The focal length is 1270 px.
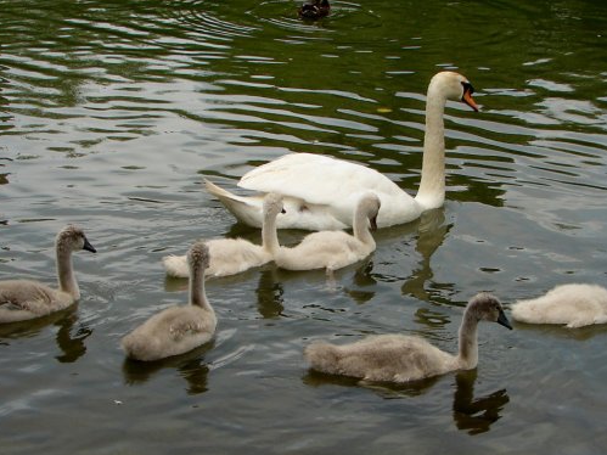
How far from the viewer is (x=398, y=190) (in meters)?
10.8

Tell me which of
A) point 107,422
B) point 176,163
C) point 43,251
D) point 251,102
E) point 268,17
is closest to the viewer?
point 107,422

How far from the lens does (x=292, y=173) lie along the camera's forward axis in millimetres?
10466

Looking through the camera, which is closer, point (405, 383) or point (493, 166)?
point (405, 383)

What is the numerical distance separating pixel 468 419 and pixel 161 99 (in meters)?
8.10

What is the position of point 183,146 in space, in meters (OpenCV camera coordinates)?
(-1.20, -0.81, 12.67)

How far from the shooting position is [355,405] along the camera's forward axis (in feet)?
24.0

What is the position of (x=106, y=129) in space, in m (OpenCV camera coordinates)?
(-2.05, -1.02, 13.22)

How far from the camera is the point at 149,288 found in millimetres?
8984

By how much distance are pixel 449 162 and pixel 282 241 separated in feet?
9.42

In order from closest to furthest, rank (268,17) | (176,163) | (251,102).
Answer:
(176,163)
(251,102)
(268,17)

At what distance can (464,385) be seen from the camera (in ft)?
25.2

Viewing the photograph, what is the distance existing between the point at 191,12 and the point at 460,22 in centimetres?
406

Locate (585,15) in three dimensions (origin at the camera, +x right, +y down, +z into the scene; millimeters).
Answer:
(4488, -3375, 20113)

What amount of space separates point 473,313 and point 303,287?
178cm

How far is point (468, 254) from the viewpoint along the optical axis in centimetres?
1004

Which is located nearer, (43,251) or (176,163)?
(43,251)

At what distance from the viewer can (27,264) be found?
933 cm

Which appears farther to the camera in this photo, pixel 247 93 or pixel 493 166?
pixel 247 93

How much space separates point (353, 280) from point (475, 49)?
343 inches

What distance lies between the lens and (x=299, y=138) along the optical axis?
42.7 ft

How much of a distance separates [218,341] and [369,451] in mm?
1771

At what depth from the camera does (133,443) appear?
671 cm
